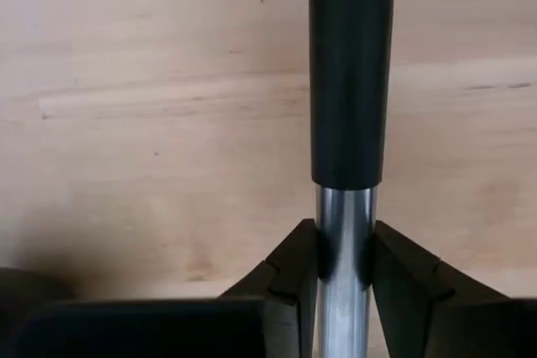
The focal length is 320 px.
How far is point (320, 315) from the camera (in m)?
0.104
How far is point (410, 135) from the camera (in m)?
0.132
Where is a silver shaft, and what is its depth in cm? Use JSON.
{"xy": [346, 207], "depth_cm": 9.1}
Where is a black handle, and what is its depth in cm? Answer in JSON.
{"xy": [350, 22], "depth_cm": 7.6}
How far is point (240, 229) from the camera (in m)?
0.150
